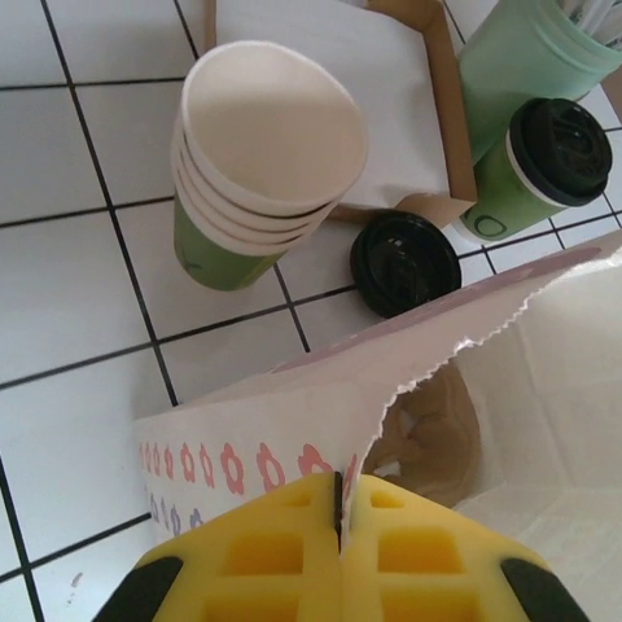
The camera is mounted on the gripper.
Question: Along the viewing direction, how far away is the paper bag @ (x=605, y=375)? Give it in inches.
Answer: Approx. 9.3 inches

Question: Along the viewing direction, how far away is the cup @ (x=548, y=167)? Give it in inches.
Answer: Approx. 14.1 inches

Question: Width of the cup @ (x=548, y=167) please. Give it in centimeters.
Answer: Approx. 7.7 centimeters

